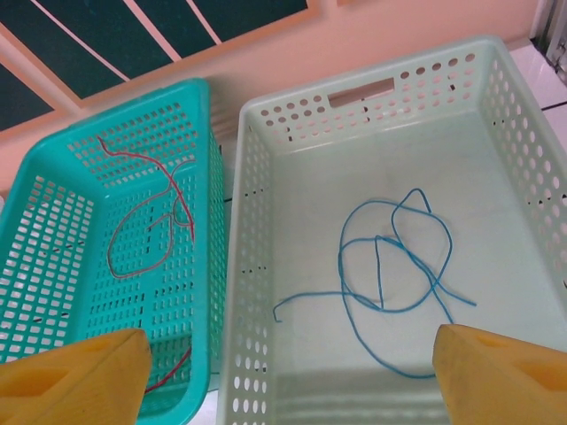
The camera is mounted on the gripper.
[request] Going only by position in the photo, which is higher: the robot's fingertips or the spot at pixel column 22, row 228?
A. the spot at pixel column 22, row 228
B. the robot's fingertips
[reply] A
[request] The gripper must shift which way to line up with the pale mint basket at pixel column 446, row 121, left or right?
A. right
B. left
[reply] A
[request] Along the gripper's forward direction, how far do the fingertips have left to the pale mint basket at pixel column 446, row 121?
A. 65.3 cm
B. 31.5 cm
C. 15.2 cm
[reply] B
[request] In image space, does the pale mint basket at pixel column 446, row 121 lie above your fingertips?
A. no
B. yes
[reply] B
